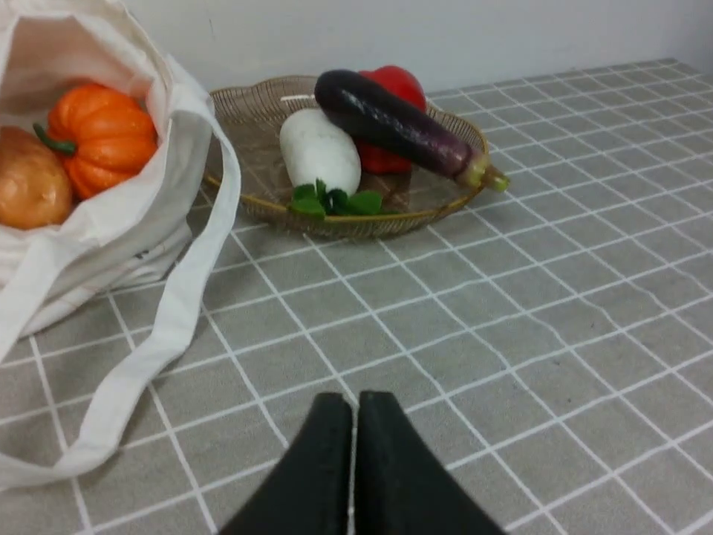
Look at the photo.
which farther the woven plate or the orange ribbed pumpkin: woven plate
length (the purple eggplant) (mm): 147
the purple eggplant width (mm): 37
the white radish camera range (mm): 488
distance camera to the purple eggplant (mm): 495
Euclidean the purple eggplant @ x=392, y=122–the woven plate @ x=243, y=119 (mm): 157
